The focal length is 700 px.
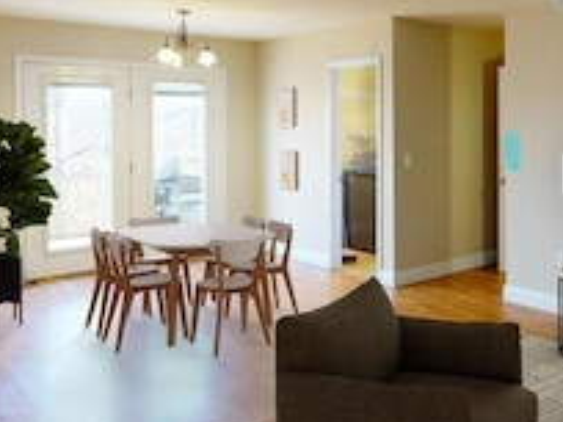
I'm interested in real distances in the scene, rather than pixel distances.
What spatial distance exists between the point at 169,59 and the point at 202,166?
219cm

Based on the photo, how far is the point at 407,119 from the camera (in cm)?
660

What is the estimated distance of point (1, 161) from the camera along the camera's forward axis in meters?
6.04

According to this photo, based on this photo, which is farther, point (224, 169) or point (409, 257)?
point (224, 169)

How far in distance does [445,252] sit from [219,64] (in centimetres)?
336

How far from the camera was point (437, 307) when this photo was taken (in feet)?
19.2

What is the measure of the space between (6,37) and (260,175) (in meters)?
2.80

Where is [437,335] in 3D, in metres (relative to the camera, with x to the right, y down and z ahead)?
(0.68, 0.53, 2.96)

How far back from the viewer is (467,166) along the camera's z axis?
711 centimetres

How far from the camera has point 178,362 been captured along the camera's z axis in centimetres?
485

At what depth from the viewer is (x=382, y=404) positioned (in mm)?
2369

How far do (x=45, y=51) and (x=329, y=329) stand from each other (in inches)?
225

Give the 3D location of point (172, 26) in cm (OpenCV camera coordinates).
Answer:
(-96, -184, 751)

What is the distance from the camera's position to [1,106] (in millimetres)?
7422

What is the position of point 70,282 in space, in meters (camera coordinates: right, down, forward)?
(-1.85, 0.67, 7.66)

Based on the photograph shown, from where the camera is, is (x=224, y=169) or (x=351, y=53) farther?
(x=224, y=169)

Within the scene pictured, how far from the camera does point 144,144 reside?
26.4ft

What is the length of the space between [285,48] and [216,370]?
4.44 meters

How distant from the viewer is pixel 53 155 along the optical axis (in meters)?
7.73

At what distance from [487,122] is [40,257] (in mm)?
4602
